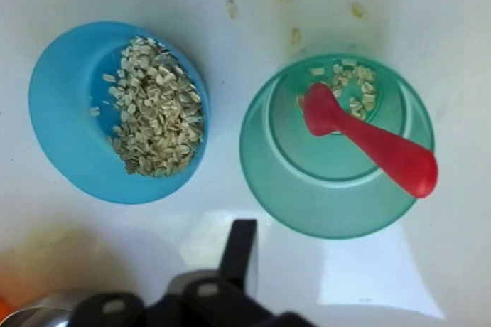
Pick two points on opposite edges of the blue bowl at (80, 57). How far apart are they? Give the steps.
Actual size: about 11.8 cm
Edges: (35, 66), (200, 158)
Apparent size = sqrt((200 - 35)^2 + (158 - 66)^2) = 189 px
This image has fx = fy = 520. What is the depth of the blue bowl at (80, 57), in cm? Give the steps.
Distance = focal length * actual size / apparent size = 520 * 11.8 / 189 = 32.5 cm
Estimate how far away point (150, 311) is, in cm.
11.3
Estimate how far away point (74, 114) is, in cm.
37.2
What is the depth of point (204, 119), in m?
0.352
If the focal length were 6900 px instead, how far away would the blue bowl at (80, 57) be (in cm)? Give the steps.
Distance = focal length * actual size / apparent size = 6900 * 11.8 / 189 = 430.8 cm
